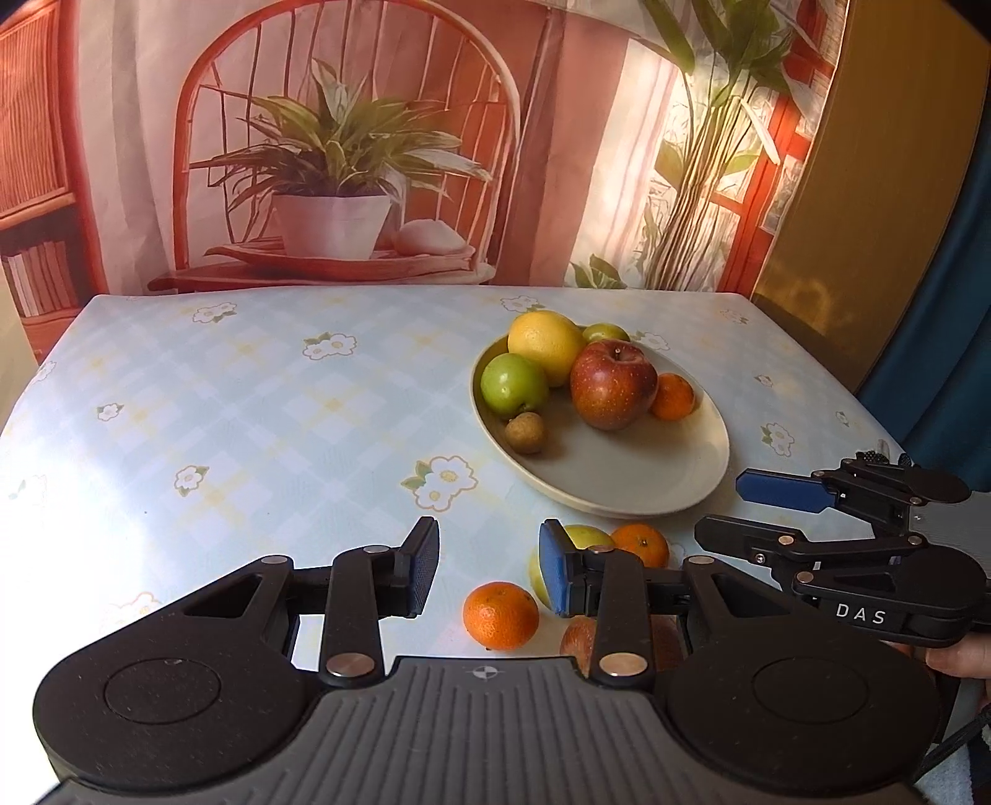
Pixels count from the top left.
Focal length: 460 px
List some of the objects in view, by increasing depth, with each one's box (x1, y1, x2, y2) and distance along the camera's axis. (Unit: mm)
orange tangerine: [463, 581, 539, 650], 192 mm
green apple: [528, 524, 614, 609], 215 mm
orange tangerine: [611, 523, 670, 568], 233 mm
red apple: [570, 339, 658, 430], 286 mm
green apple: [481, 353, 549, 419], 298 mm
white plate: [471, 337, 730, 519], 309 mm
yellow lemon: [508, 310, 586, 387], 324 mm
orange tangerine: [650, 373, 696, 421], 333 mm
green apple: [583, 323, 631, 343], 353 mm

